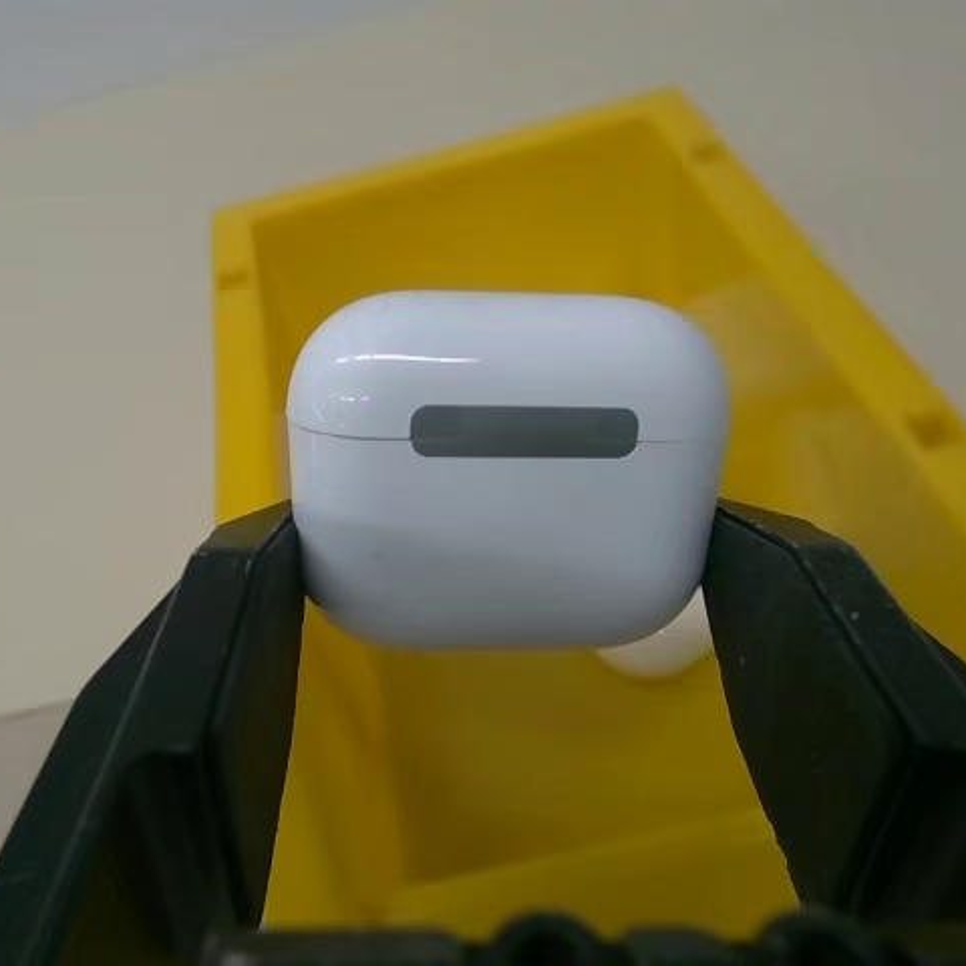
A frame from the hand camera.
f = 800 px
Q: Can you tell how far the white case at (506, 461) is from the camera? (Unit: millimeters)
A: Roughly 86 mm from the viewpoint.
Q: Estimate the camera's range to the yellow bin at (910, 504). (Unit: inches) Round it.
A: Around 4 in.
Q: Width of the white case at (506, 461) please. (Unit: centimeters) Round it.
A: About 5 cm across.
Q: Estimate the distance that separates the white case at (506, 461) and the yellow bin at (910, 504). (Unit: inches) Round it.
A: Straight line: 3 in.
